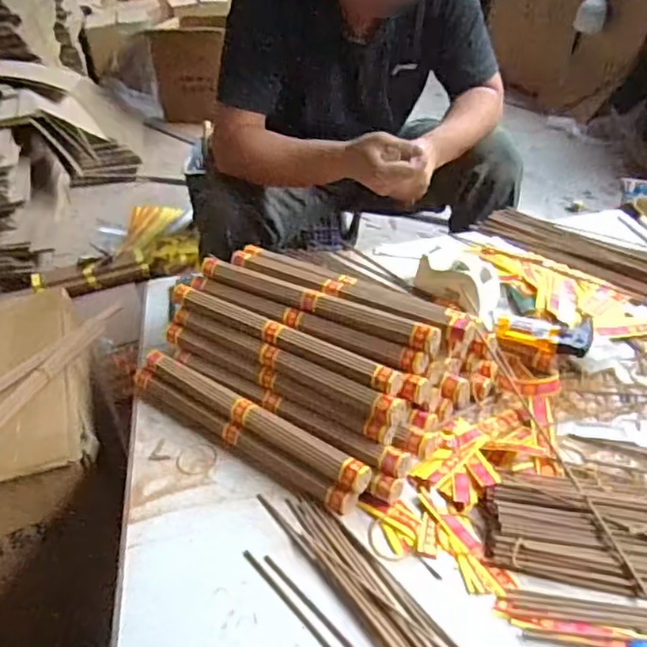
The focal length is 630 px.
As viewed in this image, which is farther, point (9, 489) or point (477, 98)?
point (477, 98)

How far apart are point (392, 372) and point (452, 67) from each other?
0.799 metres

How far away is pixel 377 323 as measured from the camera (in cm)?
65.6

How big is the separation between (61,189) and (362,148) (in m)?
1.520

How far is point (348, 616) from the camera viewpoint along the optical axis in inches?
20.32

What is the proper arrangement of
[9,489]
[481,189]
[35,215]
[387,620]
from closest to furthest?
[387,620]
[9,489]
[481,189]
[35,215]

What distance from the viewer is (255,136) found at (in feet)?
3.479

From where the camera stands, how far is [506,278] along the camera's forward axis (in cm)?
88.6

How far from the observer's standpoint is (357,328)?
66.5 cm

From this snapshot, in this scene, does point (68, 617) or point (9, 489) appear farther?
point (68, 617)

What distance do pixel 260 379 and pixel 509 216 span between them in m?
0.586

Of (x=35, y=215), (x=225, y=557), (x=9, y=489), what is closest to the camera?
(x=225, y=557)

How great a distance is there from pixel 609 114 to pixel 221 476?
2.262 m

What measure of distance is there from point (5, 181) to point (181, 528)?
1440 millimetres

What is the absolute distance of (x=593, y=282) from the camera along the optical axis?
879 millimetres

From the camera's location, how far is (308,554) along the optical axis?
56.6 centimetres

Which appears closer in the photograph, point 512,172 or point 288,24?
point 288,24

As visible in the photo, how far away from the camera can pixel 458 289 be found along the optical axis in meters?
0.850

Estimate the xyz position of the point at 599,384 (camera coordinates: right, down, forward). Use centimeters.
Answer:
(31.2, 7.0, 72.9)

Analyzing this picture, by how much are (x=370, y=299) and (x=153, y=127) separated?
7.679 feet

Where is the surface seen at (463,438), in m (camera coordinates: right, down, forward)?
(0.146, 0.120, 0.663)

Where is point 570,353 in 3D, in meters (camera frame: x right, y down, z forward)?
(0.283, 0.034, 0.739)

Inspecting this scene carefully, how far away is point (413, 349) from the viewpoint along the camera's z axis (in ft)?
2.078
